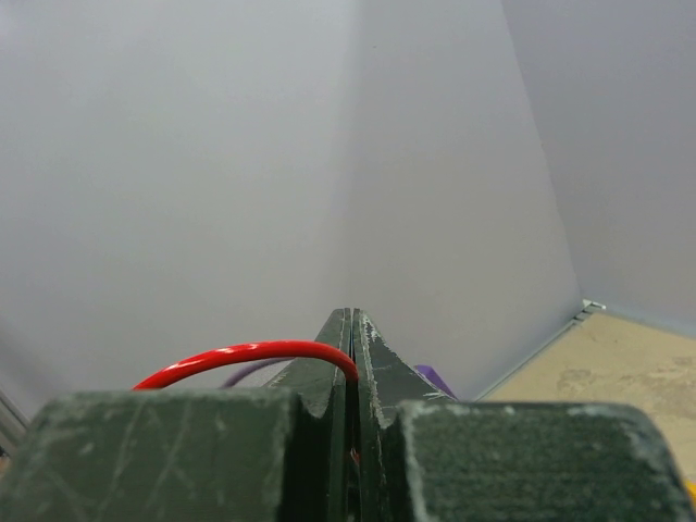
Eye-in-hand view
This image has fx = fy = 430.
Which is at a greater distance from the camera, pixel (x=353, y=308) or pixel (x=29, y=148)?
pixel (x=353, y=308)
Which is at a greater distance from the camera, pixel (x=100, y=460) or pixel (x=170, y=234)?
pixel (x=170, y=234)
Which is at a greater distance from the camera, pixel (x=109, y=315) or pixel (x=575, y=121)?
pixel (x=575, y=121)
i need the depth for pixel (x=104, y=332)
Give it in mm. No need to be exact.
approximately 645mm
